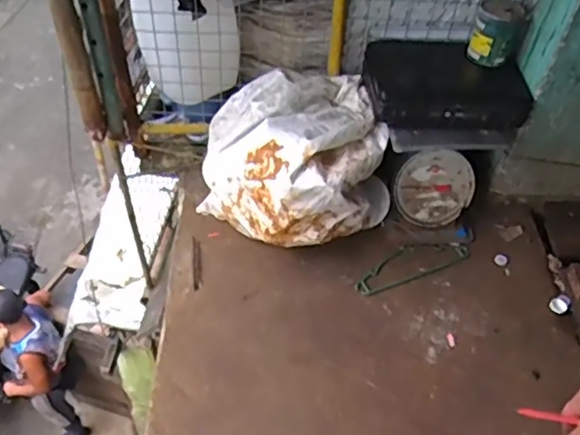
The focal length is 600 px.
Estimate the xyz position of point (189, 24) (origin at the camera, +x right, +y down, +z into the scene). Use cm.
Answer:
(-26.9, -51.4, 161.9)

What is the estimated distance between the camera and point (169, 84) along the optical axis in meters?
1.796

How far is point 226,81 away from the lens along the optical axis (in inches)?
69.14

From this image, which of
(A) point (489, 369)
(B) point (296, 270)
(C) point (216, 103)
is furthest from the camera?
(C) point (216, 103)

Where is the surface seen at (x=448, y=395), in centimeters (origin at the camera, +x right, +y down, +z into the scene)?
(36.1, 40.6, 137.5)

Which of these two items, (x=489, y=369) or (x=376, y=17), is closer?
(x=489, y=369)

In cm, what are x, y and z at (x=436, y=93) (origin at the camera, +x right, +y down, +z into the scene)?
(36.8, -31.1, 152.4)

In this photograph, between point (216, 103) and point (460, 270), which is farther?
point (216, 103)

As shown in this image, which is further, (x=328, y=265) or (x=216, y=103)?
(x=216, y=103)

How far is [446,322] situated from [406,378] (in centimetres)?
19.5

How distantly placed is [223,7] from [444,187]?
77.0cm

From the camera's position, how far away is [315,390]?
4.509ft

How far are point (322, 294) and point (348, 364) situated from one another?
196 millimetres

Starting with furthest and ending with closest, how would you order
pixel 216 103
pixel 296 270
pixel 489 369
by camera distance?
pixel 216 103
pixel 296 270
pixel 489 369

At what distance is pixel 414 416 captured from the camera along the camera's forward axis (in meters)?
1.347

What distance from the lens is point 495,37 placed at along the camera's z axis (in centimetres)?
151.8

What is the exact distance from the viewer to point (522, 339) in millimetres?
1495

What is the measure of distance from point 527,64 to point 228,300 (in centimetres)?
99.0

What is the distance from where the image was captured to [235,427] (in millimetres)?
1299

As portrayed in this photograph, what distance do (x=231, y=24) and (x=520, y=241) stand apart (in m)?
1.019

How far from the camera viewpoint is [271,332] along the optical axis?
1461 millimetres

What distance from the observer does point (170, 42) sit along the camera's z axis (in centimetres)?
166.2

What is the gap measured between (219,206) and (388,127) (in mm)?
497
